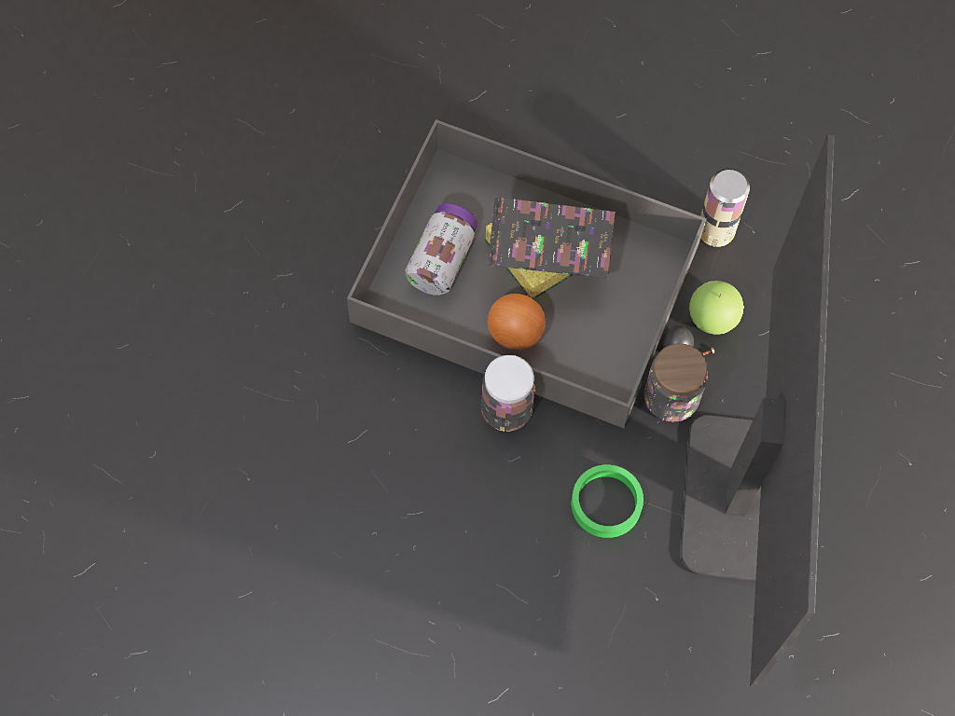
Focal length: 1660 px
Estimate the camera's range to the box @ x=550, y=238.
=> Depth: 221 cm.
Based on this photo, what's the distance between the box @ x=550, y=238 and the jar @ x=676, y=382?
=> The distance is about 26 cm.
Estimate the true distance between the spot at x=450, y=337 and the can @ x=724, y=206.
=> About 41 cm, straight-line.
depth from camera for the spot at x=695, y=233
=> Around 229 cm.
